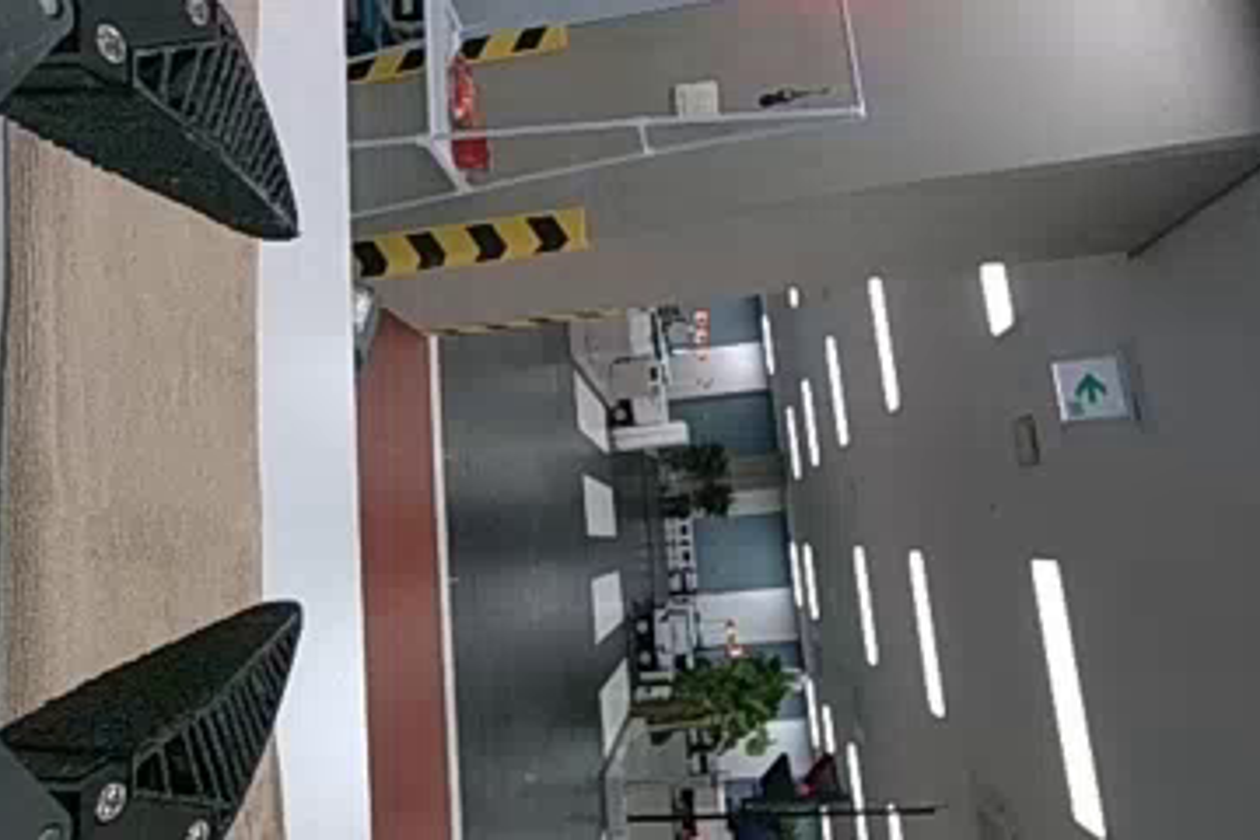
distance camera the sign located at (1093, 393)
It's 2.80 m away.
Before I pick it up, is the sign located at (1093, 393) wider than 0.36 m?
Nope.
